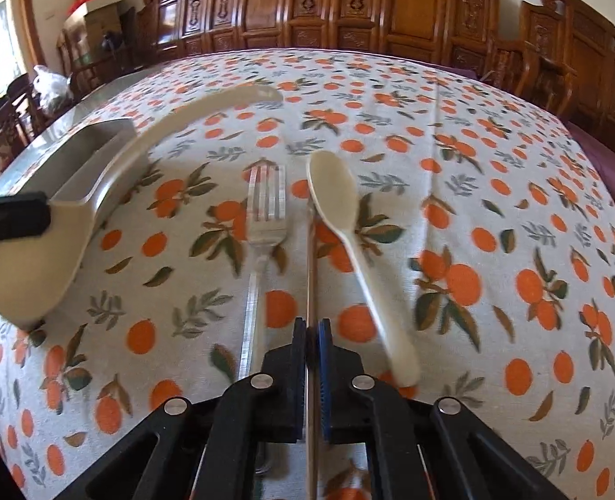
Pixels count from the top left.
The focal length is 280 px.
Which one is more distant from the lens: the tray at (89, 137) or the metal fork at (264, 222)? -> the tray
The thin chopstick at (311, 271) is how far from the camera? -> approx. 15.1 cm
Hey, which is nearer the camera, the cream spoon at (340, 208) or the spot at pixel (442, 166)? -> the cream spoon at (340, 208)
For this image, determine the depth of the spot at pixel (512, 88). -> approx. 48.0 cm
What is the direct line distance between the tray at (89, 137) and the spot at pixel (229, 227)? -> approx. 23.9 cm
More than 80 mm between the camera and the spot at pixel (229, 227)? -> yes
